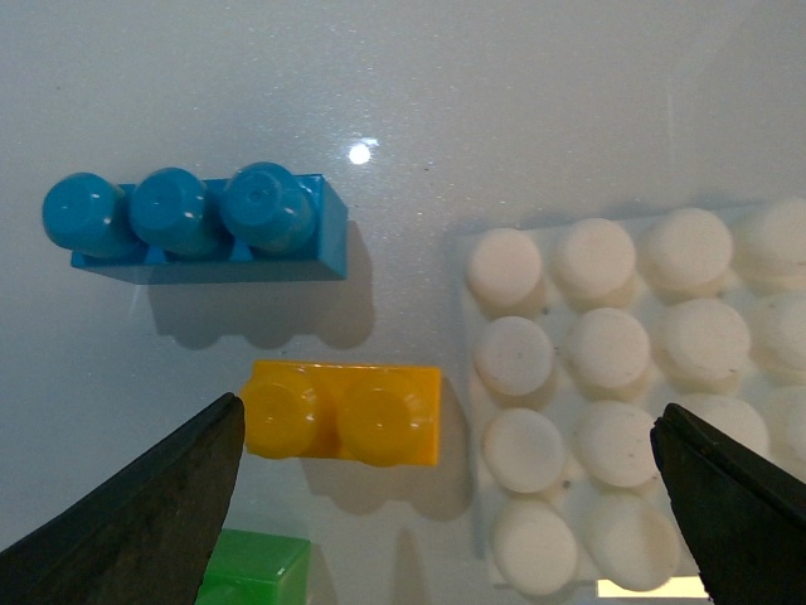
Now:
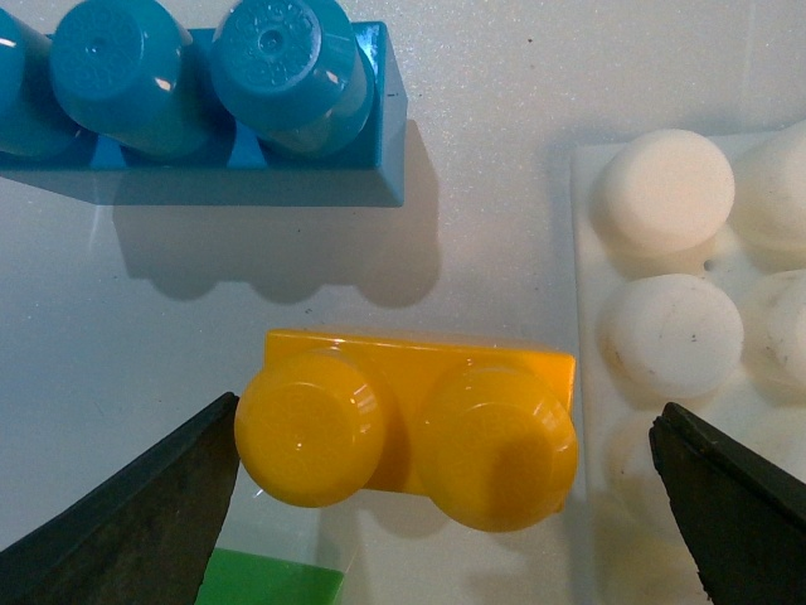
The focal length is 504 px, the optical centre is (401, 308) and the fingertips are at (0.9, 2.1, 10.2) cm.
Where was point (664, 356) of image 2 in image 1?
[502, 368]
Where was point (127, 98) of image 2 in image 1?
[173, 227]
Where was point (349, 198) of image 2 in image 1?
[309, 275]
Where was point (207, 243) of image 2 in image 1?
[214, 309]
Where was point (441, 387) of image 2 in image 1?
[355, 387]
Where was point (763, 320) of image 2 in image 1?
[566, 343]
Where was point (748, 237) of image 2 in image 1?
[563, 291]
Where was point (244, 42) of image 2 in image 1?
[240, 197]
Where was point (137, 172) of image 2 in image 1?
[172, 265]
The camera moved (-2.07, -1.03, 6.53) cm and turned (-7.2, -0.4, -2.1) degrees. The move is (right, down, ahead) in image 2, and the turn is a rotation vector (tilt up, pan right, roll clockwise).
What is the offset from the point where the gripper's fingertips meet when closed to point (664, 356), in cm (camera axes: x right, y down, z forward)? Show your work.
Same point in image 1: (502, 368)
Lens distortion: small
With the camera's turn undone = (502, 368) rotated by (7.2, 0.4, 2.1) degrees = (504, 308)
Disparity in x = 504 - 664 = -160 px
Pixels from centre = 504 - 401 = 103 px
Depth = (focal length × move right - pixels from centre × move ahead) / disparity = (504 × (-2.07) - 103 × 6.53) / (-160) = (-1043.28 - 672.59) / (-160) = -1715.87 / (-160) = 10.7 cm
Right of the camera = (x - centre x) × depth / focal length = (664 - 401) × 10.7 / 504 = 5.6 cm
Down from the camera = (y - centre y) × depth / focal length = (356 - 308) × 10.7 / 504 = 1.0 cm
Offset = (right, down, depth) - fingertips = (5.6, 1.0, 10.7) - (0.9, 2.1, 10.2) = (4.7, -1.1, 0.5) cm
Between the fingers? maybe
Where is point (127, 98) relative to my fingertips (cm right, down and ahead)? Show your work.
Same point in image 1: (173, 227)
Lens distortion: small
With the camera's turn undone = (173, 227) rotated by (7.2, 0.4, 2.1) degrees = (175, 152)
Disparity in y = 152 - 98 = 54 px
Pixels from centre = 152 - 308 = -156 px
Depth = (focal length × move down - pixels from centre × move ahead) / disparity = (504 × (-1.03) - (-156) × 6.53) / 54 = (-519.12 - (-1018.68)) / 54 = 499.56 / 54 = 9.3 cm
Right of the camera = (x - centre x) × depth / focal length = (127 - 401) × 9.3 / 504 = -5.1 cm
Down from the camera = (y - centre y) × depth / focal length = (98 - 308) × 9.3 / 504 = -3.9 cm
Offset = (right, down, depth) - fingertips = (-5.1, -3.9, 9.3) - (0.9, 2.1, 10.2) = (-6.0, -6.0, -0.9) cm
Between the fingers? no
